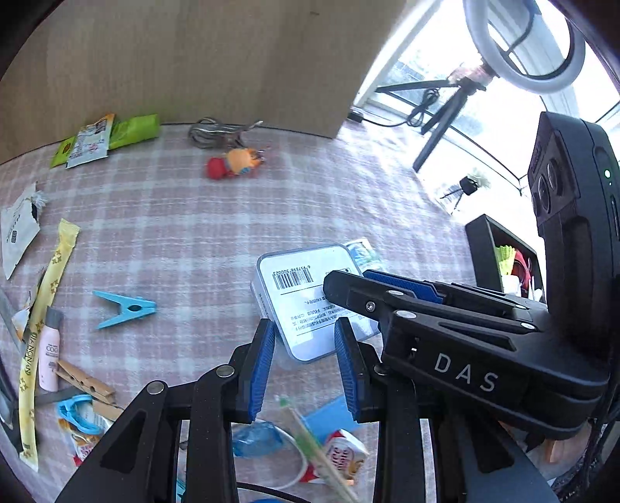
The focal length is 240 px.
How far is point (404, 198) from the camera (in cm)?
27.4
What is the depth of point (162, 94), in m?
0.159
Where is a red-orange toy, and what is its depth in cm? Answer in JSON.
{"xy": [233, 166], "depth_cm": 18.5}
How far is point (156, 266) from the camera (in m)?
0.149
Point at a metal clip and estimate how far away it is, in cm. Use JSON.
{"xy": [217, 134], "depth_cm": 18.1}
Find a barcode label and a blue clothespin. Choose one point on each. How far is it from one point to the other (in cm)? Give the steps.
Barcode label: pixel (294, 278), depth ≈ 11.7 cm
Blue clothespin: pixel (124, 310), depth ≈ 12.4 cm
Difference across the image ≈ 11.9 cm
Depth difference = 12.4 − 11.7 = 0.7 cm
Total distance = √(difference across the image² + depth difference²) = √(11.9² + 0.7²) = 11.9 cm
